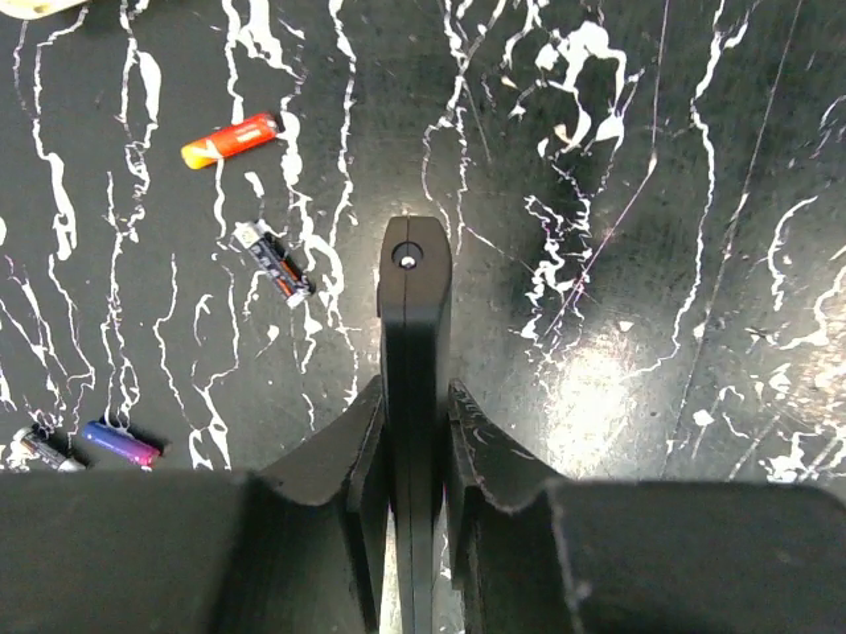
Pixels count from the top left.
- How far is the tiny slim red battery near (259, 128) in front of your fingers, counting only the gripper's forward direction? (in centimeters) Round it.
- I'd say 11cm.
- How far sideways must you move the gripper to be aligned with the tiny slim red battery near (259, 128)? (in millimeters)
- For the tiny slim red battery near (259, 128): 67mm to the left.
